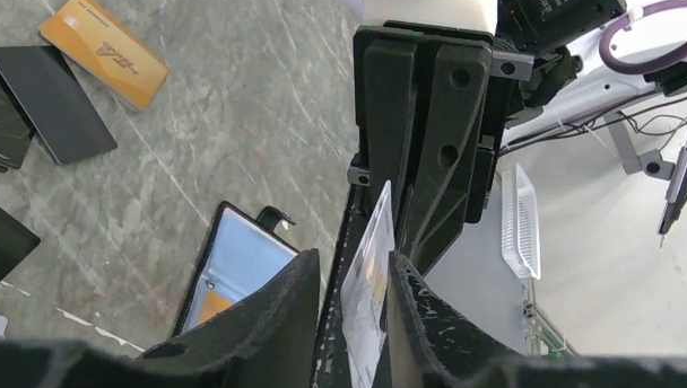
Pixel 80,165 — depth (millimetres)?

358 millimetres

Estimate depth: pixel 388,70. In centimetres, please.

20.4 centimetres

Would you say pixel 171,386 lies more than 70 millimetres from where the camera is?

no

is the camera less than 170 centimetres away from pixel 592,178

yes

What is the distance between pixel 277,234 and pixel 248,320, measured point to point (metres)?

0.398 metres

